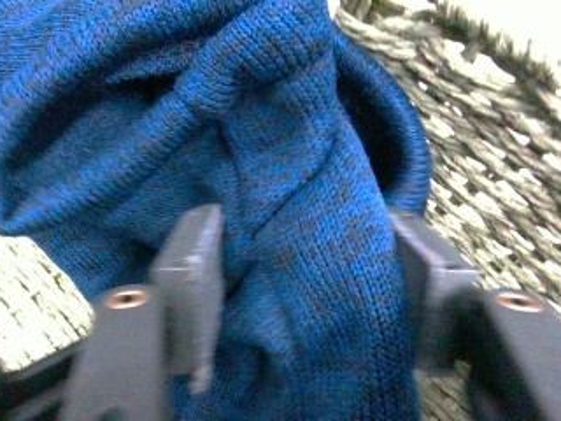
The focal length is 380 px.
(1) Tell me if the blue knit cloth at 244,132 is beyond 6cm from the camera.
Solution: Yes
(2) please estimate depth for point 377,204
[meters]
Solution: 0.08m
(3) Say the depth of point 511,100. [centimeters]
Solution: 9cm
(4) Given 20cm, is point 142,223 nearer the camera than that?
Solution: Yes
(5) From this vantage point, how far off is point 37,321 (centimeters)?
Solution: 15cm
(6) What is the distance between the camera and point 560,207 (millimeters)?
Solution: 100mm
